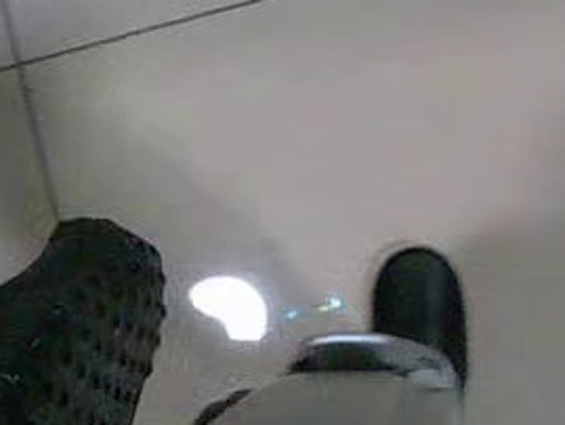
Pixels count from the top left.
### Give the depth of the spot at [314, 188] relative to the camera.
59.9 cm

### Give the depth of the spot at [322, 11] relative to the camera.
59.9 cm

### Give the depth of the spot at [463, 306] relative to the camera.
58.5 cm

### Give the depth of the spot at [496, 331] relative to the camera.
58.1 cm

